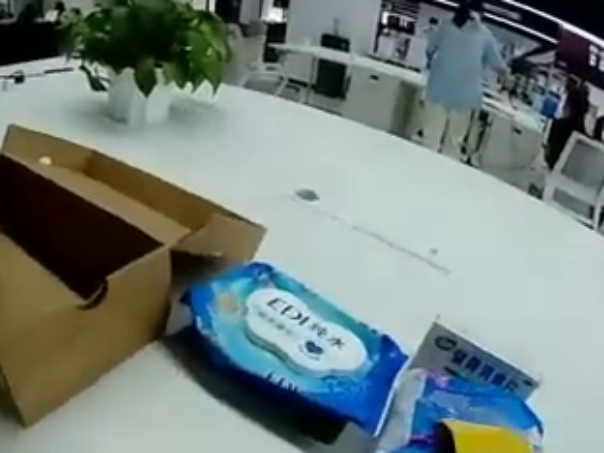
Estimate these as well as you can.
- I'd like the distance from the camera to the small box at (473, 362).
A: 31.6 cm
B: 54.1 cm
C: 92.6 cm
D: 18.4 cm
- A: 31.6 cm
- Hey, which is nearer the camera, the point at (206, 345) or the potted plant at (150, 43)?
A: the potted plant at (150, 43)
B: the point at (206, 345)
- B: the point at (206, 345)
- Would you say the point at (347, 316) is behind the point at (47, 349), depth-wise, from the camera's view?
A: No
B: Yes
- B: Yes
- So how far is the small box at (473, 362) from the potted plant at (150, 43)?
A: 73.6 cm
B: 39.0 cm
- A: 73.6 cm
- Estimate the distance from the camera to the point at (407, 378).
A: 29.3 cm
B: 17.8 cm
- A: 29.3 cm
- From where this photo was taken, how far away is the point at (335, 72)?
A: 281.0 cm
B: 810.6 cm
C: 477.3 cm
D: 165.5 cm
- C: 477.3 cm
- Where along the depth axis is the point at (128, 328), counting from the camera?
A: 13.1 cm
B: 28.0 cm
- B: 28.0 cm
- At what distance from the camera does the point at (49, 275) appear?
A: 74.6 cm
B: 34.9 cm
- B: 34.9 cm
